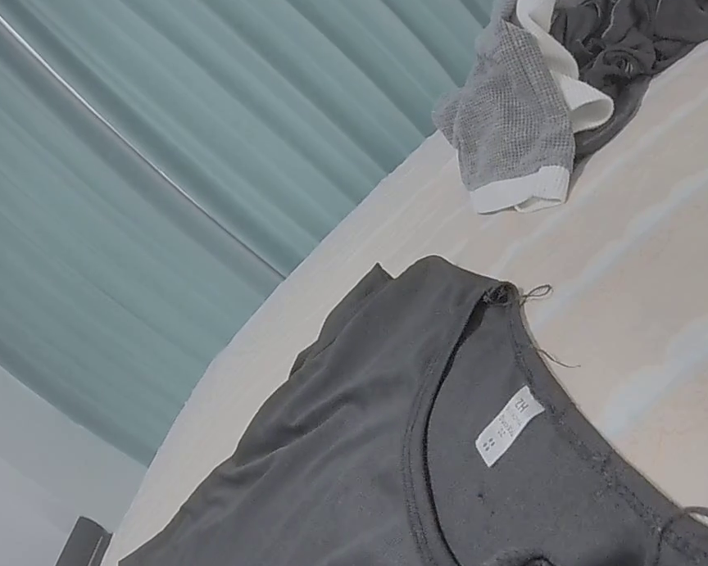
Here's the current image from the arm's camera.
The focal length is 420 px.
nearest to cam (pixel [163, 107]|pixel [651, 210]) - pixel [651, 210]
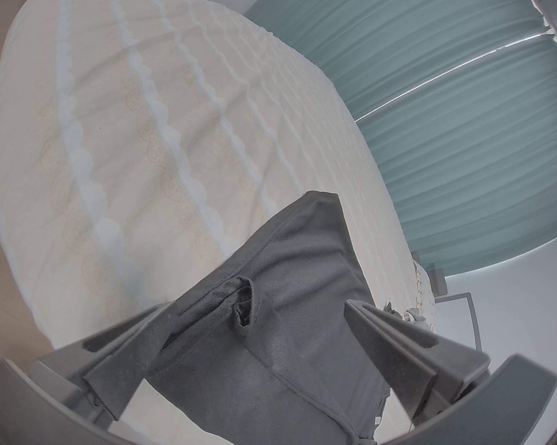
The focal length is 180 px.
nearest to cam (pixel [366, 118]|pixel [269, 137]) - pixel [269, 137]
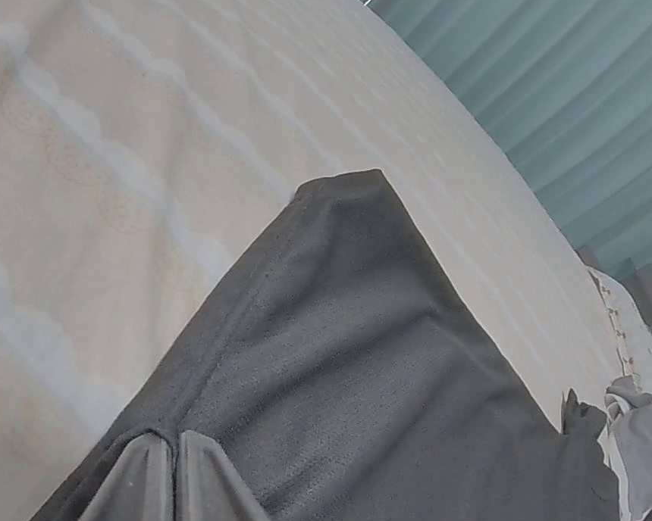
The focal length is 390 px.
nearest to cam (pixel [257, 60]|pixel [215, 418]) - pixel [215, 418]
